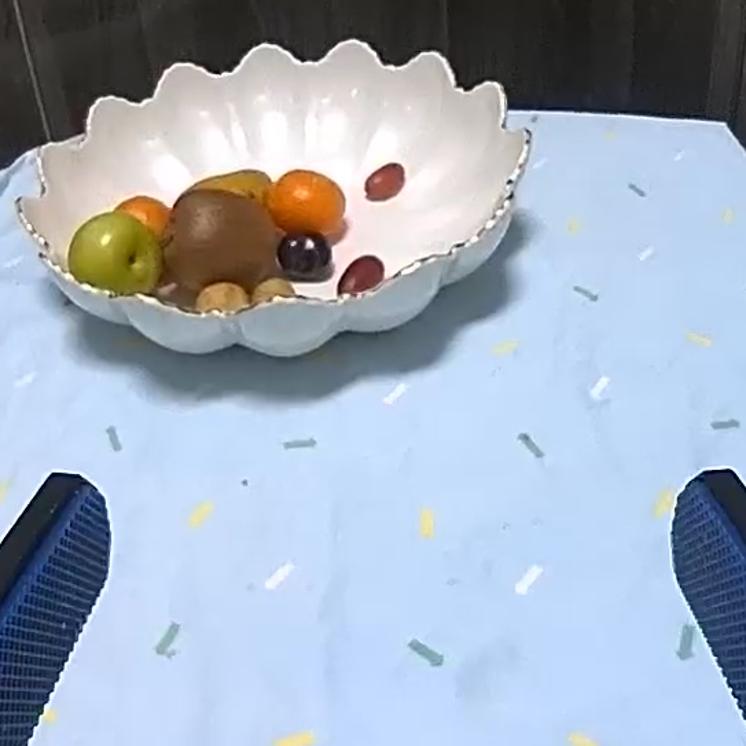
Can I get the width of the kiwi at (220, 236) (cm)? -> 5.7 centimetres
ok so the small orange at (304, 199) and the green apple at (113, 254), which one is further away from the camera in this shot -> the small orange
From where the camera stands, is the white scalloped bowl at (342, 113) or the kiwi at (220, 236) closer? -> the kiwi
